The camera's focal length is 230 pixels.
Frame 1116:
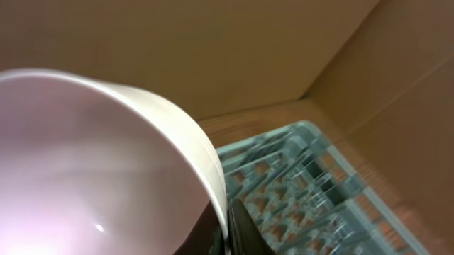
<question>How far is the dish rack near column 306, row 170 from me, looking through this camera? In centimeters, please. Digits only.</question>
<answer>47.8</answer>
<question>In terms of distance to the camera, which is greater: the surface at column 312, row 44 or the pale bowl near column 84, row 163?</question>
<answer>surface at column 312, row 44</answer>
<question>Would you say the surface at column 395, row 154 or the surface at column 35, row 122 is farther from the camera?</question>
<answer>surface at column 395, row 154</answer>
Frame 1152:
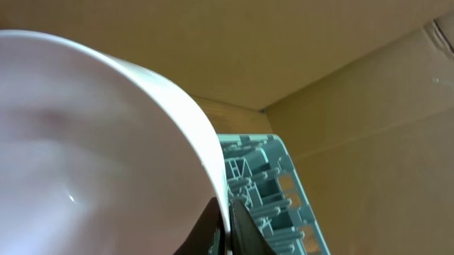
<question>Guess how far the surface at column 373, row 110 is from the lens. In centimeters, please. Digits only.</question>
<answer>56.9</answer>
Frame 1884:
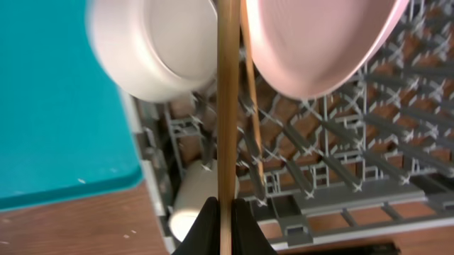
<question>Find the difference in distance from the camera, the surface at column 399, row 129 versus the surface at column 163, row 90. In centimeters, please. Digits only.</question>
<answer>5.3</answer>
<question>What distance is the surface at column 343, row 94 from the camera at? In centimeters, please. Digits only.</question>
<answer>28.8</answer>
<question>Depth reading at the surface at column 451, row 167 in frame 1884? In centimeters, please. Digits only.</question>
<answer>29.1</answer>
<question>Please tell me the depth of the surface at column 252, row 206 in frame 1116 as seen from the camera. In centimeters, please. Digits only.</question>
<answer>38.7</answer>
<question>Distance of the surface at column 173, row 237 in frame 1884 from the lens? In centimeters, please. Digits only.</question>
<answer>25.6</answer>
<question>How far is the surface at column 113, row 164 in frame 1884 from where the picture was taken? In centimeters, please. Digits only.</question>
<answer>33.2</answer>
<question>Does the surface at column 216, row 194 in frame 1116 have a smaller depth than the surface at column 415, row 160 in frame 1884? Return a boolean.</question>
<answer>true</answer>
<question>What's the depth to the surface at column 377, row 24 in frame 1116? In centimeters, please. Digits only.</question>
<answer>54.6</answer>
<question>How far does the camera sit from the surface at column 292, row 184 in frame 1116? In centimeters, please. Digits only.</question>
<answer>44.5</answer>
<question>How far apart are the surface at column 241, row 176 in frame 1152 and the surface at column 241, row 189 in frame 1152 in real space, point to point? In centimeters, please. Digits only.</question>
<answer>2.4</answer>
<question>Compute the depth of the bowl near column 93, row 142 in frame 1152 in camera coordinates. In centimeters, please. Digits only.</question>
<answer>12.2</answer>
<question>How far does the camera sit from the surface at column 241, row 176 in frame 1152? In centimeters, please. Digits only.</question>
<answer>40.6</answer>
